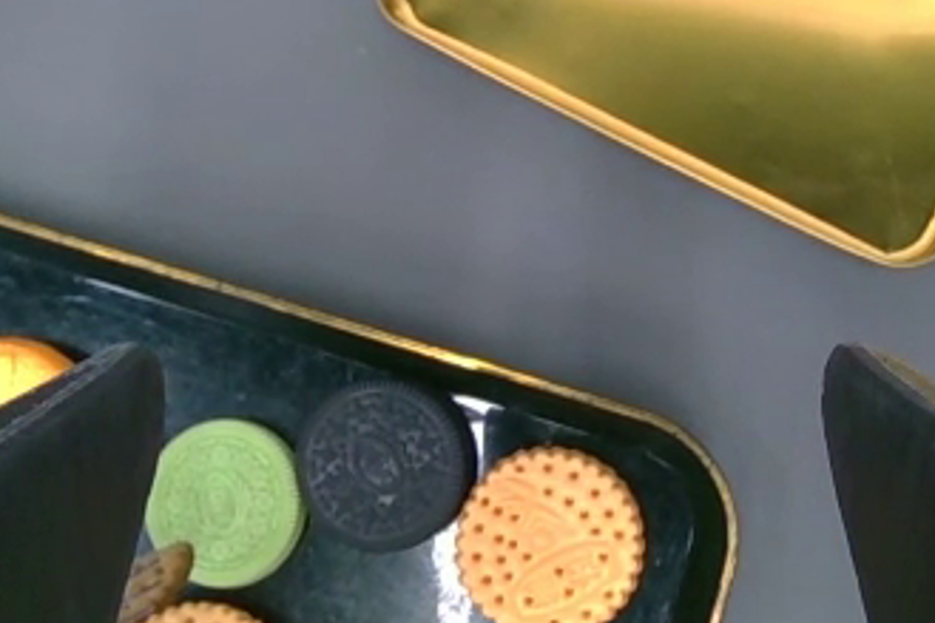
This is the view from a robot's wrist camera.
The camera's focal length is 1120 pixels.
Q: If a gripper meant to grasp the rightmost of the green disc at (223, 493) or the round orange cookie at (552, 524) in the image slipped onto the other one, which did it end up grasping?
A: the green disc
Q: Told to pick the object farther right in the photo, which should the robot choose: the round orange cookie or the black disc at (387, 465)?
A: the round orange cookie
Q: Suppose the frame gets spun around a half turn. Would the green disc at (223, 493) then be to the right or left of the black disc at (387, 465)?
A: right
